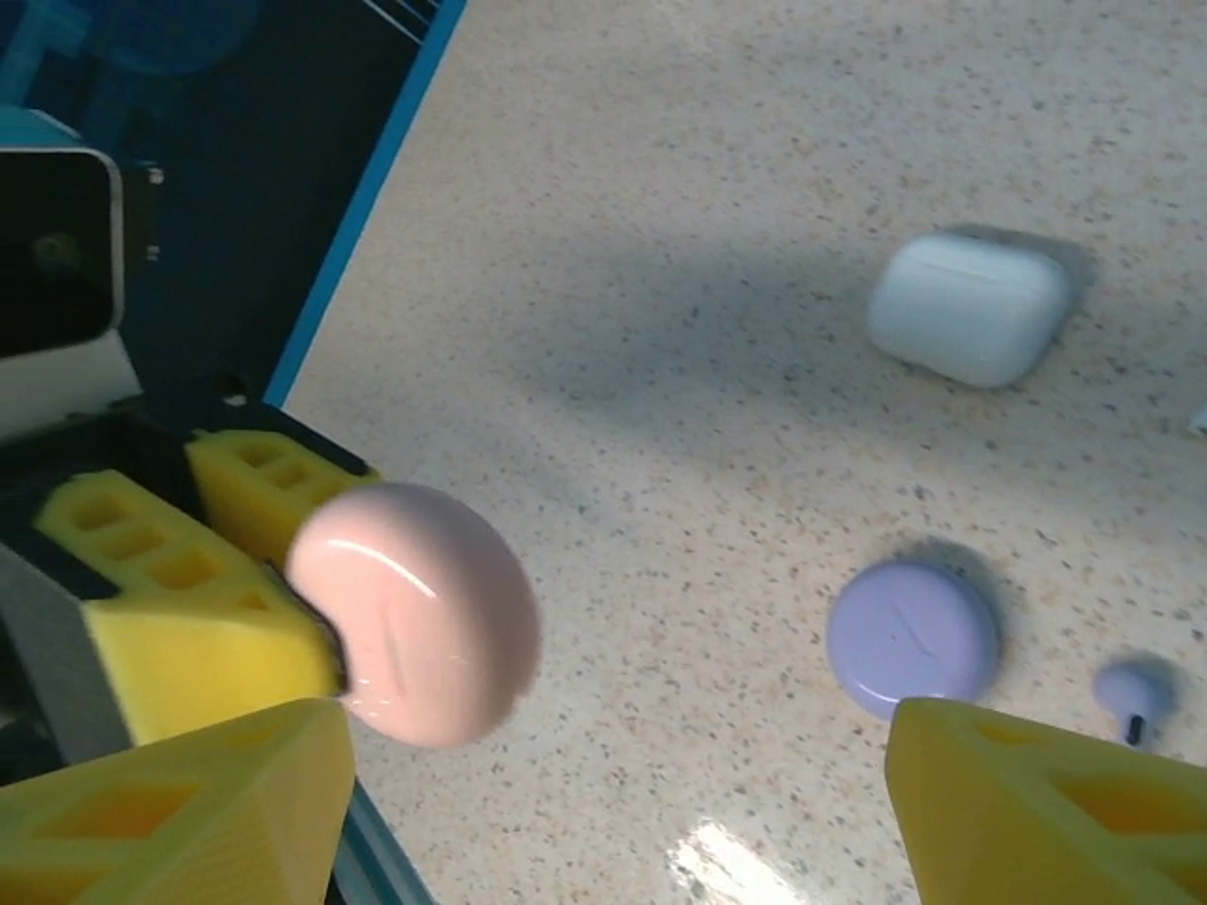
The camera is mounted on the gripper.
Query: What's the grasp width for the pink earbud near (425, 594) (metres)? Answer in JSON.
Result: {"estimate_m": 0.033}
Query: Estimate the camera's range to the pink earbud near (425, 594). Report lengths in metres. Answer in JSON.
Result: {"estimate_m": 0.114}
